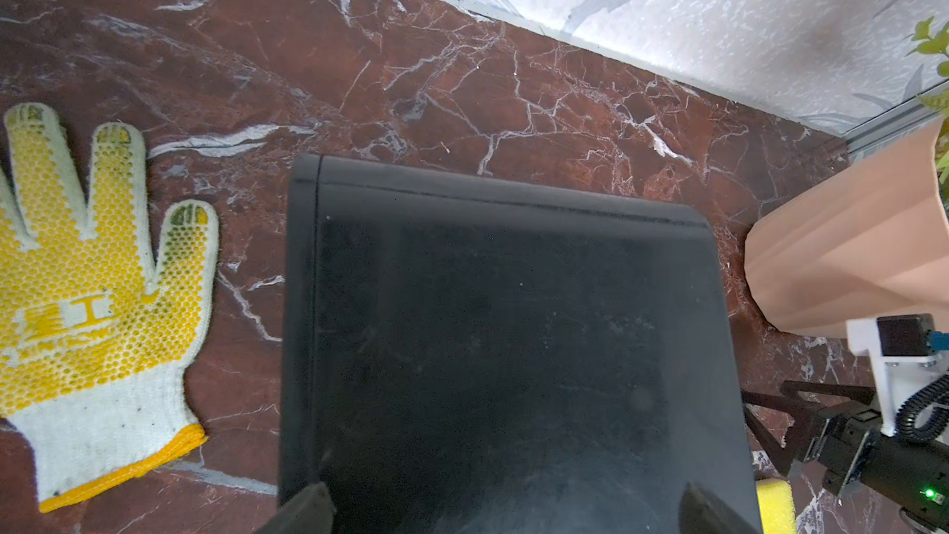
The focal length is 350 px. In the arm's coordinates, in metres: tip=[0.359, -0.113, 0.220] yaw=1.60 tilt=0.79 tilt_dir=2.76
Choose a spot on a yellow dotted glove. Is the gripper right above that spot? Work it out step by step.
Yellow dotted glove: at (103, 318)
Going straight down, the gripper lands at: (477, 484)
Gap right in the picture ≈ -0.192 m
Gap up in the picture ≈ 0.073 m
Picture right, in the arm's axes = (cos(yaw), sin(yaw)) = (cos(1.60), sin(1.60)) = (-0.029, 1.000)
Picture up, in the arm's axes = (-sin(yaw), cos(yaw)) = (-1.000, -0.029)
Move = gap right · picture right + gap up · picture up = -0.192 · (-0.029, 1.000) + 0.073 · (-1.000, -0.029) = (-0.067, -0.194) m
New position = tip + move = (0.359, -0.113) + (-0.067, -0.194) = (0.292, -0.307) m
Distance to move = √((-0.067)² + (-0.194)²) = 0.205 m
Lined up (within 0.02 m)? 0.205 ≥ 0.02, so no
